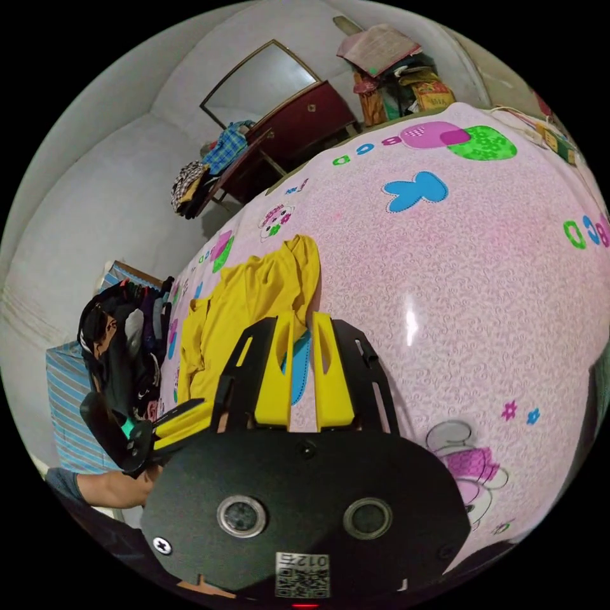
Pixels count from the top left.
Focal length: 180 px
(1) Point (182, 299) and point (372, 302): which one is nearer to the camera?
Solution: point (372, 302)
(2) How far into the scene is point (309, 382), counting from the camera? Use cm. A rough figure will do. Leave out the unit.
Solution: 20
(3) Next, the distance between point (178, 224) and point (372, 302). Use cm. A rough figure will do. Leave out the unit.
Solution: 271
